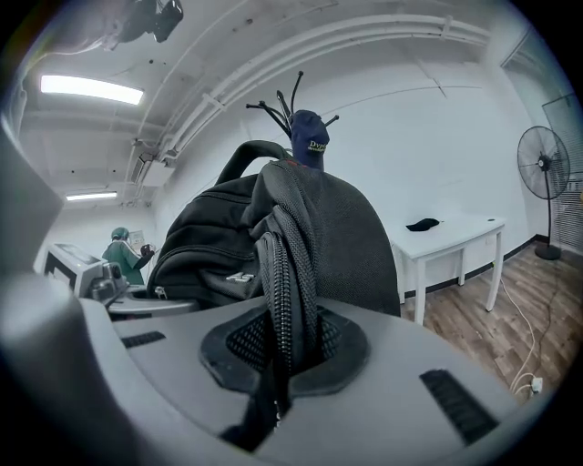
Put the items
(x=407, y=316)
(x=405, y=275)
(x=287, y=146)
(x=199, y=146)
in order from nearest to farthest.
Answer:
(x=407, y=316) → (x=405, y=275) → (x=287, y=146) → (x=199, y=146)

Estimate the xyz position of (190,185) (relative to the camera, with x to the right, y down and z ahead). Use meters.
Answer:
(-1.914, -0.842, 2.209)

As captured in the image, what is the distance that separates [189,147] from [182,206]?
47.52 inches

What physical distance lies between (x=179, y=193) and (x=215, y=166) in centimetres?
133.9

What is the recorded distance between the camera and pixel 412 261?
3.449 ft

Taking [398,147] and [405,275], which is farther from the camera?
[405,275]

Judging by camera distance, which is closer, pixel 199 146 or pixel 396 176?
pixel 396 176

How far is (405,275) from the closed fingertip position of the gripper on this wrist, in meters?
1.54

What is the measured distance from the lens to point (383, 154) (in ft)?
3.45

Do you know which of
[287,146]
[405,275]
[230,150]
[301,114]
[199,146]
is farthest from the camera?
[199,146]

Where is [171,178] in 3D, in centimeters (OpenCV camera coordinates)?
(-286.9, -121.4, 256.7)

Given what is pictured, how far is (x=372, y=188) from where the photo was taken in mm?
1146

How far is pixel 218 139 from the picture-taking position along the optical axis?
180.8cm

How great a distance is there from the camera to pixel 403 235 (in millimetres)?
967

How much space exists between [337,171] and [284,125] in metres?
0.91

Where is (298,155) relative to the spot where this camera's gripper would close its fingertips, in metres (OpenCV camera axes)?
(0.031, -0.316, 0.345)

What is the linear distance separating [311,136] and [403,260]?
4.428ft

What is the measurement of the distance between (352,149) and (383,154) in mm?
306

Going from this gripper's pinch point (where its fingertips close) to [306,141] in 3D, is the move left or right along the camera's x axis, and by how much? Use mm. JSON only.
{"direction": "right", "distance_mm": 57}

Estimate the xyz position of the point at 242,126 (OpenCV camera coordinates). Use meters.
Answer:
(-0.682, -1.434, 1.603)

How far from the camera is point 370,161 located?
1.11 metres

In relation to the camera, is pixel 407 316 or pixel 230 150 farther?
pixel 230 150

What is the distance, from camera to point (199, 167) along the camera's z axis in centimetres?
204.7

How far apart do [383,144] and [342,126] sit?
43.0 centimetres

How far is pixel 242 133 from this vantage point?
1.61 m

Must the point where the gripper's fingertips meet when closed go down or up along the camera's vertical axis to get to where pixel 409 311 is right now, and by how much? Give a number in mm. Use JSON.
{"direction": "down", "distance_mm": 724}

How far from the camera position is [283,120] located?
1.596 ft
